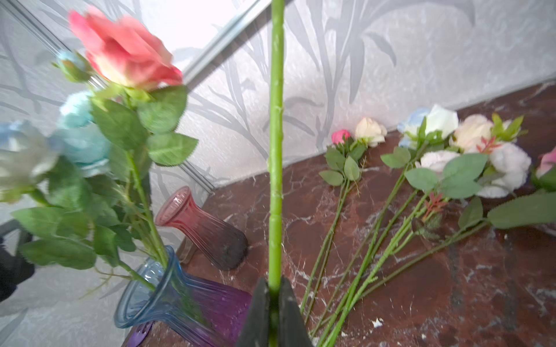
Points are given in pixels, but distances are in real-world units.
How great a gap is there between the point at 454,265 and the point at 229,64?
60.8cm

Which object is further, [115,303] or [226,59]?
[115,303]

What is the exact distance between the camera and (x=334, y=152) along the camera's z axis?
479 millimetres

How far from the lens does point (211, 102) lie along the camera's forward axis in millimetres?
647

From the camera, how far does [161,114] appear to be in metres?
0.201

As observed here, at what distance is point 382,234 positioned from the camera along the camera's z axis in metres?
0.338

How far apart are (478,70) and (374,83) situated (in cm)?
18.8

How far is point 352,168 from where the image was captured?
45.3cm

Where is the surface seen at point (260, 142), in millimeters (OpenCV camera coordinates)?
(-37, -108, 707)

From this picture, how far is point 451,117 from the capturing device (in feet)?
1.064

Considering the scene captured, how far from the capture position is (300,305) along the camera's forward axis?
0.350m

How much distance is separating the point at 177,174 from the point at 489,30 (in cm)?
101.0

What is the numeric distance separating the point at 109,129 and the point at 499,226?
46.2cm

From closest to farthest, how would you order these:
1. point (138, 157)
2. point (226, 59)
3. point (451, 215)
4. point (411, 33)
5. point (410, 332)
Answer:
point (138, 157), point (410, 332), point (451, 215), point (411, 33), point (226, 59)

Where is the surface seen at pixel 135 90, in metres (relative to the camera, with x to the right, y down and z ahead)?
(-0.125, -0.074, 0.181)

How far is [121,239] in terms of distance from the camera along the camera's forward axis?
24.3 cm

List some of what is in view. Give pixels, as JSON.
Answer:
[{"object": "pink glass vase", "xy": [204, 231]}]

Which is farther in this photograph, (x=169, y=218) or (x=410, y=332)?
(x=169, y=218)
